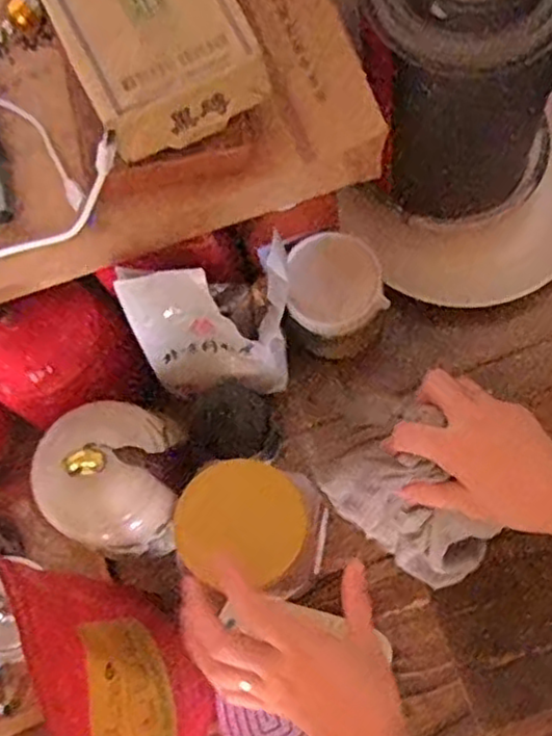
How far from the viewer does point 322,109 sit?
1.636 feet

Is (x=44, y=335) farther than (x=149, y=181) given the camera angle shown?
Yes

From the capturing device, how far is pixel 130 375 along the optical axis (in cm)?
62.6

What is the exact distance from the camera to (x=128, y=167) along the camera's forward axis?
0.47 meters

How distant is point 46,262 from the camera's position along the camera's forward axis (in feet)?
1.63

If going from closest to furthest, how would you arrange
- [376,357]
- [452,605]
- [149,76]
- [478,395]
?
[149,76]
[478,395]
[452,605]
[376,357]

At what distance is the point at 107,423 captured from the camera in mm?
542

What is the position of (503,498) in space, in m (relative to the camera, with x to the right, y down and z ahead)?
(0.153, 0.087, 0.453)

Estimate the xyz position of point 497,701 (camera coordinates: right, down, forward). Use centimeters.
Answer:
(18.8, 28.4, 55.4)

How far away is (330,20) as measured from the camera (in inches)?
19.80

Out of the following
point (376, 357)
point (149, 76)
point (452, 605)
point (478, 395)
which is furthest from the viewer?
point (376, 357)

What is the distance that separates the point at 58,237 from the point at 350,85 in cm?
21.0

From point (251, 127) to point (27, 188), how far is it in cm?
14.8

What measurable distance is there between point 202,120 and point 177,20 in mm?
54

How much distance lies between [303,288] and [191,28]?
212 millimetres

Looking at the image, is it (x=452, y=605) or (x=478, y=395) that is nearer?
(x=478, y=395)

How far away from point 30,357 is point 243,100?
0.26 meters

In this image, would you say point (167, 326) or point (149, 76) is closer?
point (149, 76)

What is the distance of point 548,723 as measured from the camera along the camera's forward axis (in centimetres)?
54.2

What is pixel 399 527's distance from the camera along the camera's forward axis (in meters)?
0.53

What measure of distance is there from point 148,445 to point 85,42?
25.0 cm

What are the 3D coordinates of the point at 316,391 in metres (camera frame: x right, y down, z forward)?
(0.040, 0.024, 0.663)

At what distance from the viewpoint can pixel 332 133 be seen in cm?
49.7
